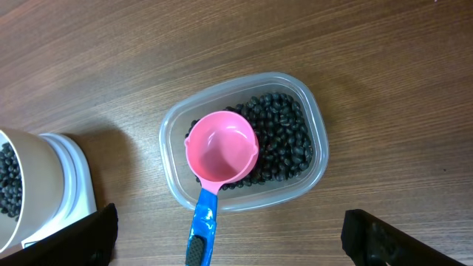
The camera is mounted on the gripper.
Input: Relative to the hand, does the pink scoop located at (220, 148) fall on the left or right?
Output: Left.
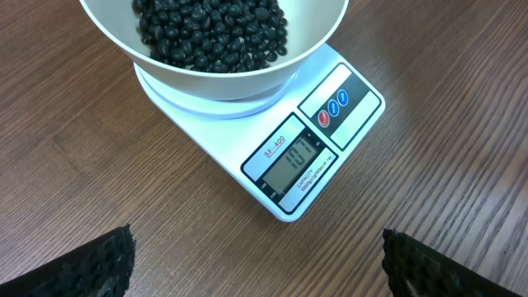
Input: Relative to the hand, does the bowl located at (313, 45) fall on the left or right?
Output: Right.
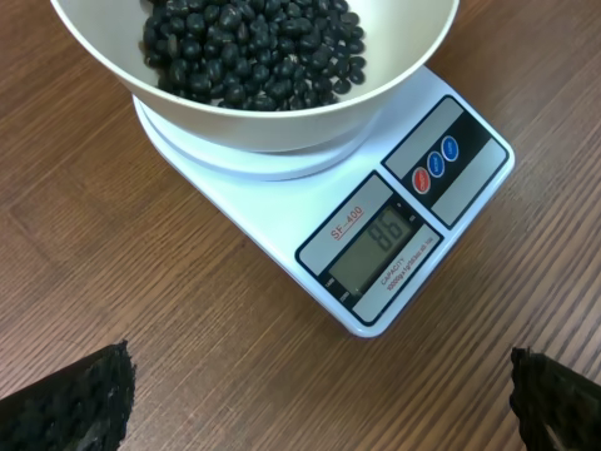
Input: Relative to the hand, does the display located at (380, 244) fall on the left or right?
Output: Right.
